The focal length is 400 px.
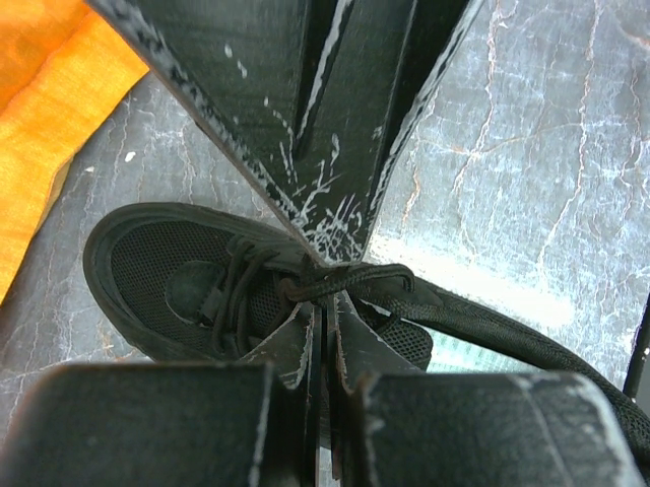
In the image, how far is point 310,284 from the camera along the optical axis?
13.8 centimetres

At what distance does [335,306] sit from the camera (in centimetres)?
12.1

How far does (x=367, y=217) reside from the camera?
9.4 centimetres

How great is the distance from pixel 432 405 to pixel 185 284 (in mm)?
166

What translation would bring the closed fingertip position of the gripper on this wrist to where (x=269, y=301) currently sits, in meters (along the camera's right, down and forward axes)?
(-0.024, 0.005, 0.018)

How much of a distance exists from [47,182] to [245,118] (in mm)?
235

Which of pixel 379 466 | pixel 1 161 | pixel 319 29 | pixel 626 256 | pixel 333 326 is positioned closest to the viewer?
pixel 379 466

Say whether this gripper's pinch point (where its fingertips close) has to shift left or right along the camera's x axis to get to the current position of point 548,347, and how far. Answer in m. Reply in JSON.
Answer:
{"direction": "right", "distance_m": 0.096}

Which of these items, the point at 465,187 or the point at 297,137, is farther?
the point at 465,187

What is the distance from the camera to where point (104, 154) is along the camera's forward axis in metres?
0.26

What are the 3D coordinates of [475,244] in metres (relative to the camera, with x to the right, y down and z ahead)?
(0.095, -0.001, 0.260)

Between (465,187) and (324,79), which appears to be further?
(465,187)

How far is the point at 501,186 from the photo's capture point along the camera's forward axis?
0.27 meters

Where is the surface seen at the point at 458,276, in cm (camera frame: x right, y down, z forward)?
(8.2, 2.0, 25.6)

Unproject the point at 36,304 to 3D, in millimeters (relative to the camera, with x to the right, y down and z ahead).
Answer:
(-186, 38, 248)

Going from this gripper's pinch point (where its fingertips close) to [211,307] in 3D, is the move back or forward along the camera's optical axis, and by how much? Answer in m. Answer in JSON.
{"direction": "forward", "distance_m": 0.027}

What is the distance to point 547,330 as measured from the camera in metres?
0.25

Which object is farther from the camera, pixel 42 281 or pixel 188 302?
pixel 42 281

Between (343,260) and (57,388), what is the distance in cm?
7.1

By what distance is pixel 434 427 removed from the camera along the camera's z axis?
1.22 inches

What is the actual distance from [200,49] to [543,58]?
11.89 inches

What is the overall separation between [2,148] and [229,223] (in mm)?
157

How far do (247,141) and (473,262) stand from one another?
0.22 m

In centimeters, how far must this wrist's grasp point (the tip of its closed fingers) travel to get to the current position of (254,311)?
3.8

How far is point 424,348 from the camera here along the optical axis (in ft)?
0.51

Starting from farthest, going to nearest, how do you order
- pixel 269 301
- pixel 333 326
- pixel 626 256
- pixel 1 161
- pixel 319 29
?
pixel 626 256 > pixel 1 161 > pixel 269 301 > pixel 333 326 > pixel 319 29

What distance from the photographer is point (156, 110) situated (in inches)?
10.63
